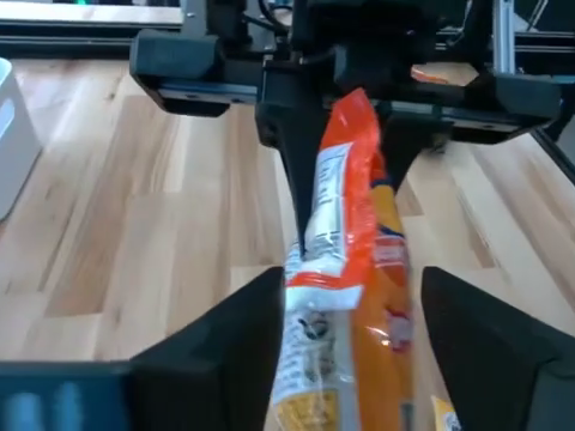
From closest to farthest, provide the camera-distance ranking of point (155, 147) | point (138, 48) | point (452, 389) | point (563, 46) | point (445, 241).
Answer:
point (452, 389), point (138, 48), point (445, 241), point (155, 147), point (563, 46)

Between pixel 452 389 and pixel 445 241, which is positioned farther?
pixel 445 241

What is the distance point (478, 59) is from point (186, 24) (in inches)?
16.86

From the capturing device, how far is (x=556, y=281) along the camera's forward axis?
0.30 metres

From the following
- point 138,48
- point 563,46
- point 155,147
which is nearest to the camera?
point 138,48

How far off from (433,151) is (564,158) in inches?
6.18

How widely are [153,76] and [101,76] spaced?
1.329 feet

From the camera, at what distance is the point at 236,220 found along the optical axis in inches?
13.50

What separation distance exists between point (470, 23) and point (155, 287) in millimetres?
543

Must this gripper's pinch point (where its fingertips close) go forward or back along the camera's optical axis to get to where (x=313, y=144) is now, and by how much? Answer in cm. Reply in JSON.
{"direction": "forward", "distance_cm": 5.4}

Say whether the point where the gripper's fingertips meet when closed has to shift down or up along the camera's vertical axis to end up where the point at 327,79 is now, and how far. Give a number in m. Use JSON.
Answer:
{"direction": "up", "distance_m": 0.079}

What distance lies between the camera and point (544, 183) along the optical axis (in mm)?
386

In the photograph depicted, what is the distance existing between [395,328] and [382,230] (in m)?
0.03

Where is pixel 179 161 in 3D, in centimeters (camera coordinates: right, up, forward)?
(-10.6, 5.4, 39.5)

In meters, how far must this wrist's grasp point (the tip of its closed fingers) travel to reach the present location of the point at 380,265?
0.009

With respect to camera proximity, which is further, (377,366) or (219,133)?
(219,133)

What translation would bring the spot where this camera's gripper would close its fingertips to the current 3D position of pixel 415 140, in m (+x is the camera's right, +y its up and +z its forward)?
(0.035, 0.052, 0.055)

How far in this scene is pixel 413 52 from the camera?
0.16m

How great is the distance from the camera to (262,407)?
83 mm

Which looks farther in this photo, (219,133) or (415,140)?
(219,133)

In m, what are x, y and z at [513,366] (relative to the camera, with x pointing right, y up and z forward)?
(0.038, -0.026, 0.062)

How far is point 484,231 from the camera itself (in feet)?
1.11

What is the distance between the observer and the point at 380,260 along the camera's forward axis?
0.11 metres

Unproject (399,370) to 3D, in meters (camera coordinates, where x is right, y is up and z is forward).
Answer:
(0.029, -0.041, 0.098)

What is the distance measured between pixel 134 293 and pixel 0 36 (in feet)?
1.47

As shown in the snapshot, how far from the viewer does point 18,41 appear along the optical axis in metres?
0.53

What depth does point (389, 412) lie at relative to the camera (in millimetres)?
97
